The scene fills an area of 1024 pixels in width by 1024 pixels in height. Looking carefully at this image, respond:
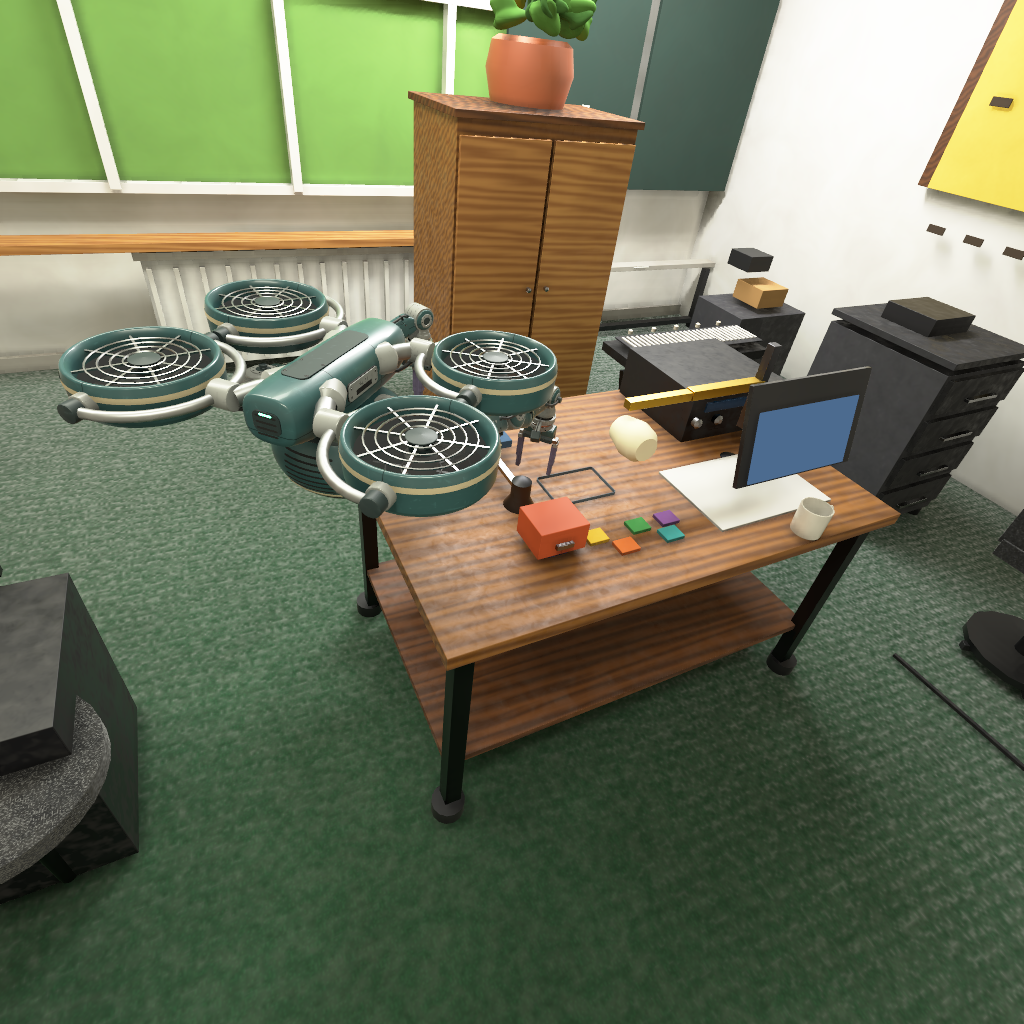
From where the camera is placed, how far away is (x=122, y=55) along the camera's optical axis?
2.831 metres

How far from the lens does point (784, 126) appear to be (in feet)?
13.632

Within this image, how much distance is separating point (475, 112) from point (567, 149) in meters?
0.467

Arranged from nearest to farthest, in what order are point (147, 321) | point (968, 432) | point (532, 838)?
point (532, 838) < point (968, 432) < point (147, 321)

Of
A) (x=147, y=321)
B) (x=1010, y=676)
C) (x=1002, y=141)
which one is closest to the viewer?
(x=1010, y=676)

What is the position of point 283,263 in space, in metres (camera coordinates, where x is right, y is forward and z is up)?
(-1.335, 3.467, 1.452)

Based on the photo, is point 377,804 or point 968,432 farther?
point 968,432

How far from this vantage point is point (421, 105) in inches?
106.07

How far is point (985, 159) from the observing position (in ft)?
10.183

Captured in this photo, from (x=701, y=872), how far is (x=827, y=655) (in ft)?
3.649

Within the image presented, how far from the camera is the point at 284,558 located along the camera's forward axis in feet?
8.287

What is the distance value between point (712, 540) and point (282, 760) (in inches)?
57.57

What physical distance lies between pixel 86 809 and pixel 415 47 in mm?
3843

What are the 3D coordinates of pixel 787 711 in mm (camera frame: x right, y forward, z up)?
(1014, 2184, -734)

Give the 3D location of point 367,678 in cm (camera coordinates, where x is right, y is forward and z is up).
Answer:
(-51.4, 210.9, -59.2)

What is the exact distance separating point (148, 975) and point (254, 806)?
1.373 feet

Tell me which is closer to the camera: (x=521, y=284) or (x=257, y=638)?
(x=257, y=638)

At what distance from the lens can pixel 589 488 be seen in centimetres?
177.2

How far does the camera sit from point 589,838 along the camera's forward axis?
1.761 metres

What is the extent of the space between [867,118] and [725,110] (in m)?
1.000

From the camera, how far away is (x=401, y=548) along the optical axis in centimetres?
148.7

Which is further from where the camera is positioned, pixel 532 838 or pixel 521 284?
pixel 521 284

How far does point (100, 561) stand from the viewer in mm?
2407
